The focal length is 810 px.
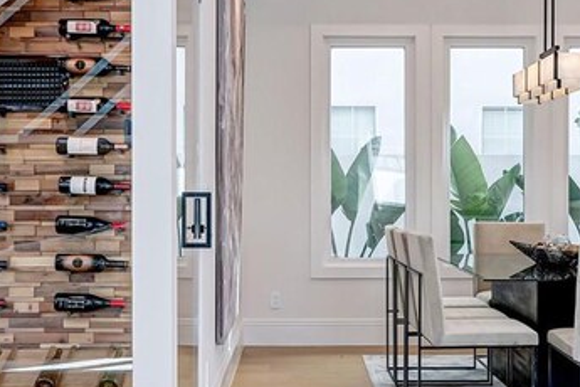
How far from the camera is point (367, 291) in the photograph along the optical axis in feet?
20.6

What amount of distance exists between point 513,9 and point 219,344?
367 centimetres

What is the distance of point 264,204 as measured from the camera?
6264mm

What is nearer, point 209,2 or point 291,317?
point 209,2

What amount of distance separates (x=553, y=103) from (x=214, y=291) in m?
3.55

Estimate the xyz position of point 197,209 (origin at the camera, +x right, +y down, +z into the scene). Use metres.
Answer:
(-0.35, 0.06, 3.10)

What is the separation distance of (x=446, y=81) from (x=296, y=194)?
57.4 inches

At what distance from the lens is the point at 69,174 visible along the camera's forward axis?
150 inches

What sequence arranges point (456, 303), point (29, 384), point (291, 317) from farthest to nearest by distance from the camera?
point (291, 317)
point (456, 303)
point (29, 384)

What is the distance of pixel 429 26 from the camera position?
6.27 meters

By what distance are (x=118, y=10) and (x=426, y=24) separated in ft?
10.3

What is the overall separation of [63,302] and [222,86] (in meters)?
1.30

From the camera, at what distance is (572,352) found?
377 cm

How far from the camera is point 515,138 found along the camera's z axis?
6.37 metres

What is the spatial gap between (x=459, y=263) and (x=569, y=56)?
88.5 inches

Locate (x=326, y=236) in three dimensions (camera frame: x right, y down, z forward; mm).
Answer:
(288, 333, 6284)

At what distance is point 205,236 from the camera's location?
3.15 metres

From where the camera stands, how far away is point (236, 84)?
4.97 meters

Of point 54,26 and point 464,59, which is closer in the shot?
point 54,26

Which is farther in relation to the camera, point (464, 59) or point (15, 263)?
point (464, 59)

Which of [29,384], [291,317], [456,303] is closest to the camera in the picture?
[29,384]

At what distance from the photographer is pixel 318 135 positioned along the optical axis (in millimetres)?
6267

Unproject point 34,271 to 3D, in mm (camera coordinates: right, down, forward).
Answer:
(-1187, 364, 3800)
